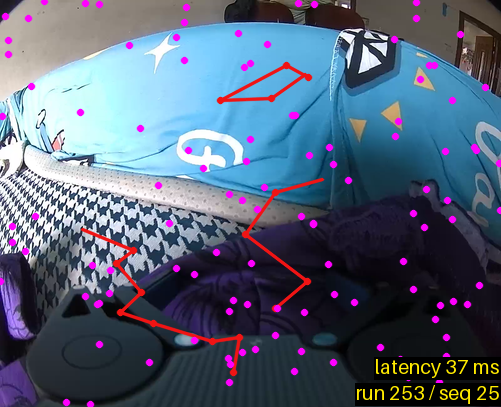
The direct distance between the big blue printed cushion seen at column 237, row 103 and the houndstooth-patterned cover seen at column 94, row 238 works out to 0.184 metres.
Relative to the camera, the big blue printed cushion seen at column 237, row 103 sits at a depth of 0.187 metres.
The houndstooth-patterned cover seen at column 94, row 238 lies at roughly 0.184 metres from the camera.
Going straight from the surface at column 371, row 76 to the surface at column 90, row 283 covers 0.281 metres.
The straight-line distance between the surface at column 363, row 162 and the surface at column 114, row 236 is 0.227 metres.
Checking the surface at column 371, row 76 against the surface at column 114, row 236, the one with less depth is the surface at column 371, row 76.
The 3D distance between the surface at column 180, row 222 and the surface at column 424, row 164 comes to 0.220 metres.
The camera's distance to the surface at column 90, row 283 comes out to 0.150 metres.
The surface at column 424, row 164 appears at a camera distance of 0.155 metres.
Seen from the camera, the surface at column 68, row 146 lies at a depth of 0.290 metres.
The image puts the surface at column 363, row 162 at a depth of 0.171 metres.
